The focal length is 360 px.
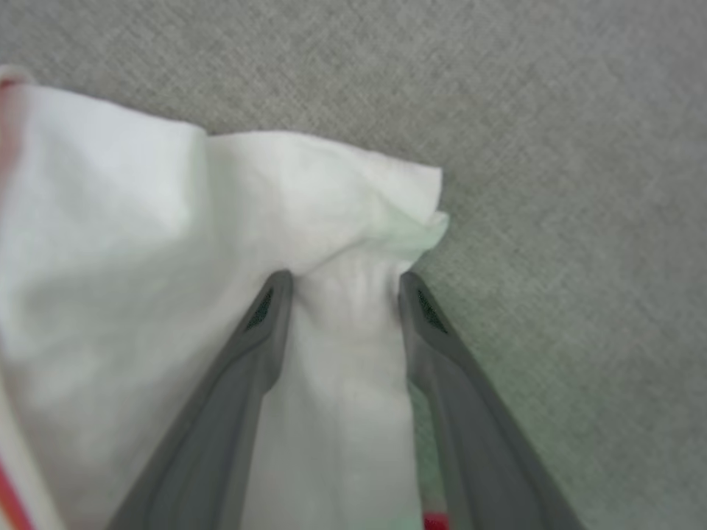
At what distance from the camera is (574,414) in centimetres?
9.7

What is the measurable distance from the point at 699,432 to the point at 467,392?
0.297 feet

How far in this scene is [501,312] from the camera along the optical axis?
0.09m

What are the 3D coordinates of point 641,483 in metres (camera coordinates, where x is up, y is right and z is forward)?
(-0.065, 0.085, 0.105)

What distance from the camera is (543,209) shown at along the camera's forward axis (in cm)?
9.3

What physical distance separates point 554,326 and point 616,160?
4.5 centimetres

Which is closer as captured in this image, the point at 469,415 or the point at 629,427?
the point at 469,415

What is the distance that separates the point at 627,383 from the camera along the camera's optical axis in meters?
0.10

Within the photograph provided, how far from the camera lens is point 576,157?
0.300 ft

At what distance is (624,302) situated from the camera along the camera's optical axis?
9.4cm

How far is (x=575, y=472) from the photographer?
0.329 ft

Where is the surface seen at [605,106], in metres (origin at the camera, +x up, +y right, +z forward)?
(0.040, 0.064, 0.090)

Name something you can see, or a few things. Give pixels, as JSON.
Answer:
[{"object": "white sleeve", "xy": [114, 242]}]

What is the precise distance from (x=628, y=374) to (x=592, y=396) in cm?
1.2

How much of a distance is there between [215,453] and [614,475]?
0.363ft

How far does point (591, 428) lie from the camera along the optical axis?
0.10m
